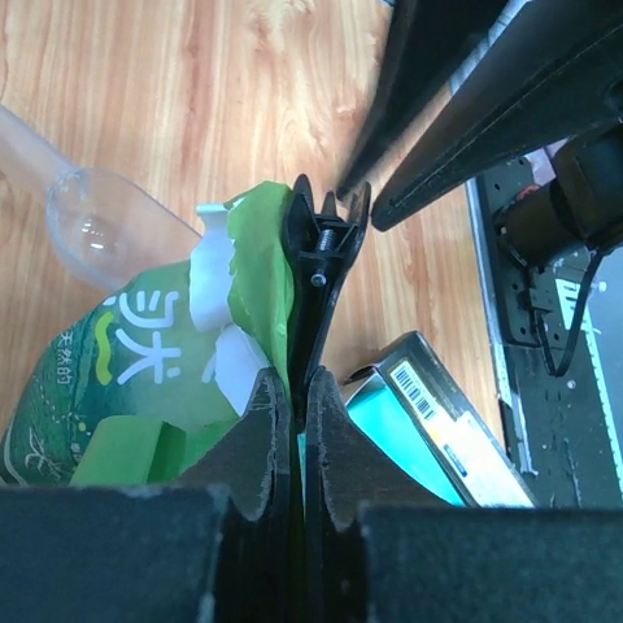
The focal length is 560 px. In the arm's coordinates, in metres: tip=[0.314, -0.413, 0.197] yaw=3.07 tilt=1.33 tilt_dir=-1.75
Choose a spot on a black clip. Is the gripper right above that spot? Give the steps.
Black clip: pixel (322, 239)
Spot straight below the gripper: (160, 475)
Offset right in the picture ≈ 0.002 m
Offset up in the picture ≈ 0.039 m
Picture right, in the arm's axes = (cos(yaw), sin(yaw)) = (cos(3.07), sin(3.07)) = (-0.997, 0.072)
Picture up, in the arm's axes = (-sin(yaw), cos(yaw)) = (-0.072, -0.997)
Move = offset right × picture right + offset up × picture up = 0.002 × (-0.997, 0.072) + 0.039 × (-0.072, -0.997) = (-0.005, -0.039) m
Goal = tip + move = (0.314, -0.413) + (-0.005, -0.039) = (0.309, -0.452) m
Distance to move = √((-0.005)² + (-0.039)²) = 0.039 m
Lined up (within 0.02 m)? 0.039 ≥ 0.02, so no
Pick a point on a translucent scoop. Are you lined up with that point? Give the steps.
Translucent scoop: pixel (120, 234)
Spot straight below the gripper: (160, 475)
Offset right in the picture ≈ -0.043 m
Offset up in the picture ≈ 0.132 m
Picture right, in the arm's axes = (cos(yaw), sin(yaw)) = (cos(3.07), sin(3.07)) = (-0.997, 0.072)
Picture up, in the arm's axes = (-sin(yaw), cos(yaw)) = (-0.072, -0.997)
Move = offset right × picture right + offset up × picture up = -0.043 × (-0.997, 0.072) + 0.132 × (-0.072, -0.997) = (0.033, -0.135) m
Goal = tip + move = (0.314, -0.413) + (0.033, -0.135) = (0.347, -0.548) m
Distance to move = √(0.033² + (-0.135)²) = 0.139 m
Lined up (within 0.02 m)? 0.139 ≥ 0.02, so no
